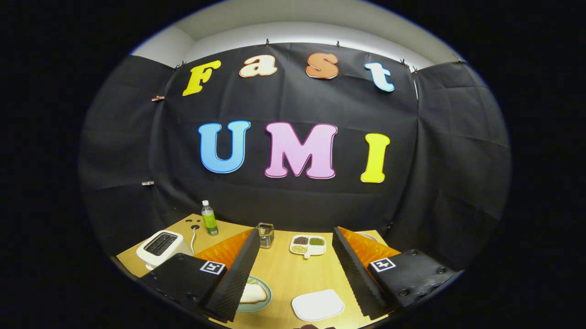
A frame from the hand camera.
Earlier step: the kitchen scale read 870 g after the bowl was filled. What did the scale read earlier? 870 g
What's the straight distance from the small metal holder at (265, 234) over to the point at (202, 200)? Approximately 20.5 inches.
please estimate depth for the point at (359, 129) Approximately 28.0 inches.
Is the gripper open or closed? The gripper is open.
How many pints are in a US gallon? 8 pints
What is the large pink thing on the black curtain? It is a letter M.
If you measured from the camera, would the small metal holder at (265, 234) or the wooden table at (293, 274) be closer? The wooden table.
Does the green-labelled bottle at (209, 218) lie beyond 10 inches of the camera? Yes.
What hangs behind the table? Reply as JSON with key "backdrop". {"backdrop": "black curtain"}
